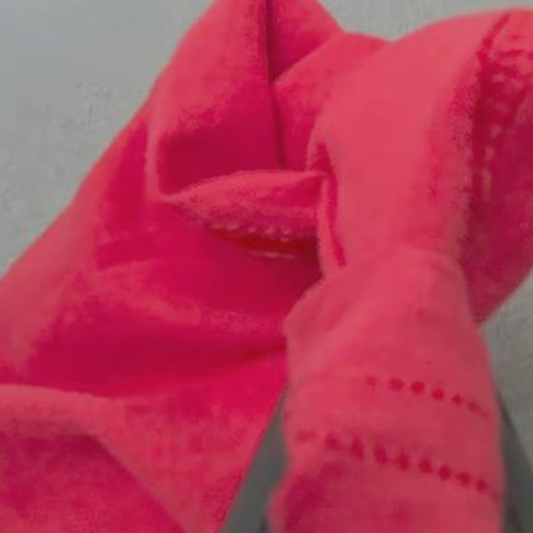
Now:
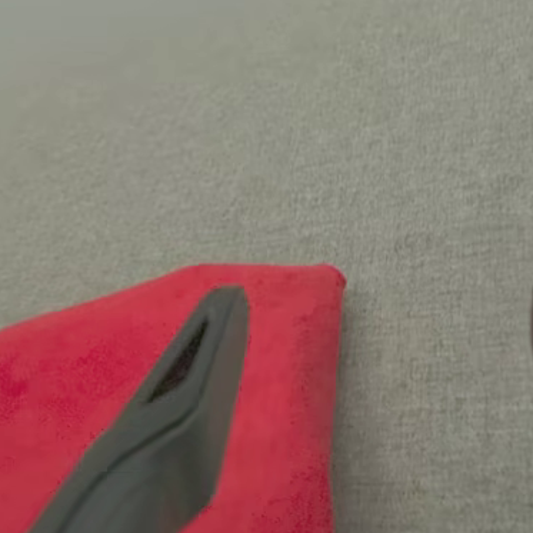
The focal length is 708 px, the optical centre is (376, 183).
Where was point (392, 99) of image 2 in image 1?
[87, 160]
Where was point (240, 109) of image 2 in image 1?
out of view
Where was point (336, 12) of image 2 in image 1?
[62, 75]
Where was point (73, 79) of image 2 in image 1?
out of view
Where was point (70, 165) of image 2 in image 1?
out of view
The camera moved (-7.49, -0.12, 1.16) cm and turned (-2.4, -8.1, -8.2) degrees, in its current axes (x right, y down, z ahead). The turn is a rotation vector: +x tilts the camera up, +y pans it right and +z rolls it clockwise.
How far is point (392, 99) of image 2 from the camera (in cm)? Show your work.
In image 1: (87, 160)
Lens distortion: small
Corrected for the turn = (87, 160) rotated by (2.4, 8.1, 8.2) degrees = (205, 100)
Disparity in x = 205 - 392 = -187 px
Pixels from centre = 205 - 376 = -171 px
Depth = (focal length × move right - pixels from centre × move ahead) / disparity = (708 × (-7.49) - (-171) × 1.16) / (-187) = (-5302.92 - (-198.36)) / (-187) = -5104.56 / (-187) = 27.3 cm
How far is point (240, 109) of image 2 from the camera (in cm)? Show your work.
In image 1: out of view, so can't triangulate
Depth by eye ≈ 31.0 cm
